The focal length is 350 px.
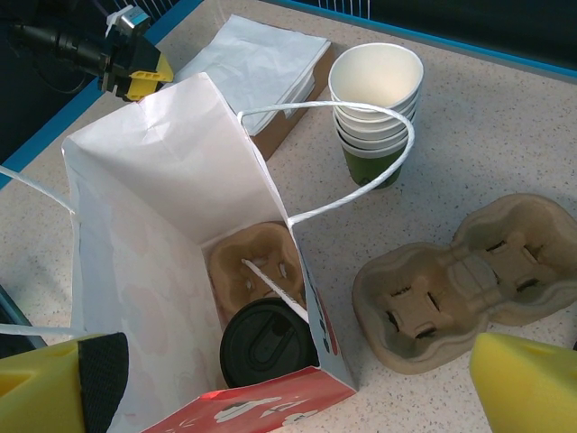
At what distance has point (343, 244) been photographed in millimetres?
448

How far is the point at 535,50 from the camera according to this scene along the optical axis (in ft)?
1.695

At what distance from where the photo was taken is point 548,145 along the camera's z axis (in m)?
0.448

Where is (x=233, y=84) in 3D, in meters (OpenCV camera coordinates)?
(-0.087, -0.209, 0.542)

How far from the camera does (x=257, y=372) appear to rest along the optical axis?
0.280 meters

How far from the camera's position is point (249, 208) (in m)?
0.402

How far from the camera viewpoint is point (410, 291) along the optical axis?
0.355 metres

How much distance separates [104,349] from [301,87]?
0.494 metres

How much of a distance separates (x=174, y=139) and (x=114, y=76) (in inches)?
12.84

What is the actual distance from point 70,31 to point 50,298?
1.215 feet

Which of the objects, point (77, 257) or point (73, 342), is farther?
point (77, 257)

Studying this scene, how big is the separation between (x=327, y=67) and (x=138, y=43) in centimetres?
28.2

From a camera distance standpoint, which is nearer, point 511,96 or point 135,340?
point 135,340

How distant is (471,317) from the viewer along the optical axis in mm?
307

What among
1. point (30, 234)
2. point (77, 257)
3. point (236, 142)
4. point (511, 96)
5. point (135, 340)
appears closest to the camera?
point (77, 257)

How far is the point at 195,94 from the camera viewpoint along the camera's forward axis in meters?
0.254

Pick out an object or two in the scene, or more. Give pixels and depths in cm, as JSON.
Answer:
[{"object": "black lid", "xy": [269, 341], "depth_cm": 29.0}]

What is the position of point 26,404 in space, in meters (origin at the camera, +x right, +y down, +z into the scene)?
(-0.046, 0.032, 0.061)
